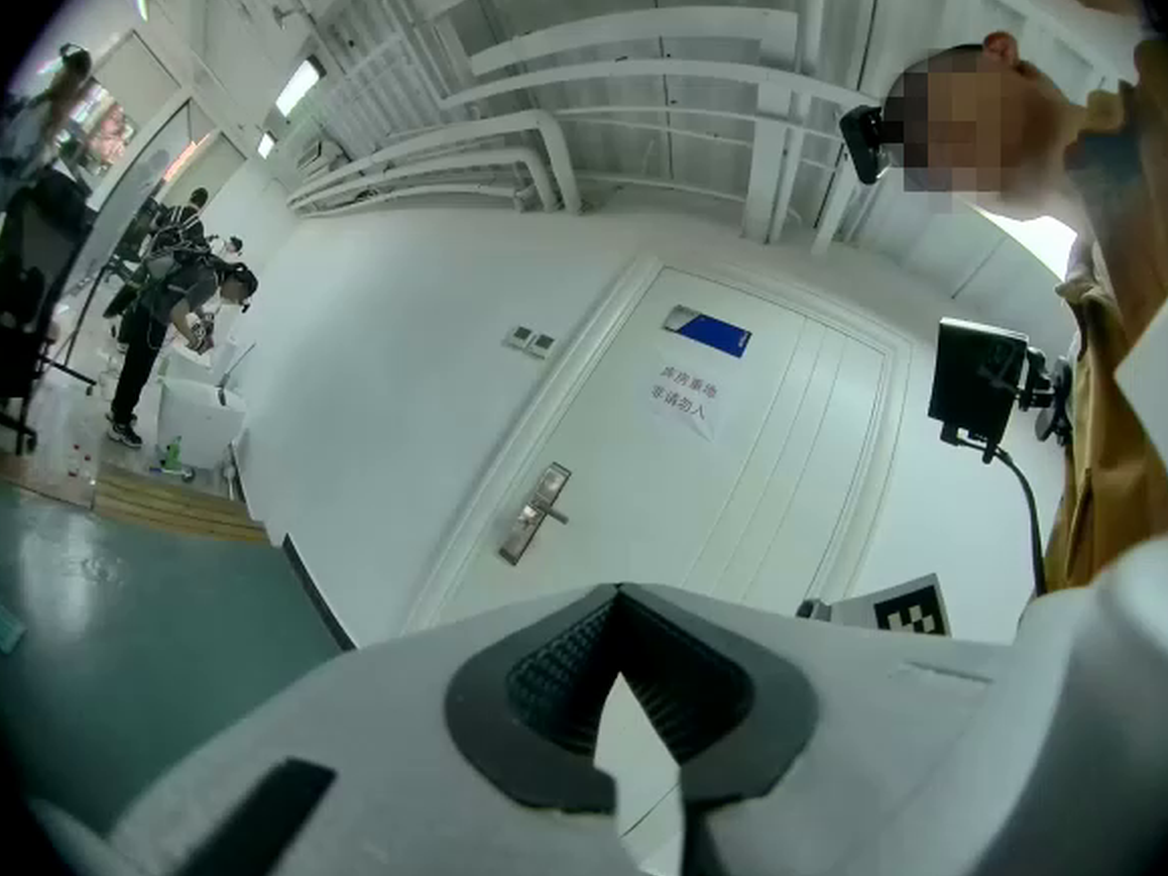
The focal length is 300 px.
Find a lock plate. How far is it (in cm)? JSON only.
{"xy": [543, 515], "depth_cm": 88.7}
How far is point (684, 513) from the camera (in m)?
0.821
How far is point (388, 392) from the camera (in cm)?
115.8
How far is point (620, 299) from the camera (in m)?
1.056
